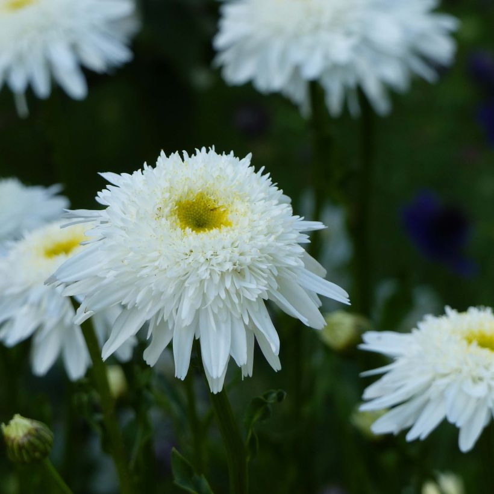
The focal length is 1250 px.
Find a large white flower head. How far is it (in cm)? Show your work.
Location: (198, 261)
Opposite edges: (73, 215), (345, 293)
Apparent span = √((345 − 73)² + (293 − 215)²) = 283 px
True span ≈ 7.9 cm
Depth = focal length × true span ÷ apparent span = 1250 × 7.9 ÷ 283 = 34.9 cm
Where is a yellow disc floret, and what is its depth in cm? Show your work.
Location: (201, 213)
Opposite edges: (176, 209), (231, 221)
Apparent span = √((231 − 176)² + (221 − 209)²) = 56 px
True span ≈ 1.6 cm
Depth = focal length × true span ÷ apparent span = 1250 × 1.6 ÷ 56 = 35.7 cm
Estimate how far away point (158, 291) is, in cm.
34.3
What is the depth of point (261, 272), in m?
0.345
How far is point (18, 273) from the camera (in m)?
0.441
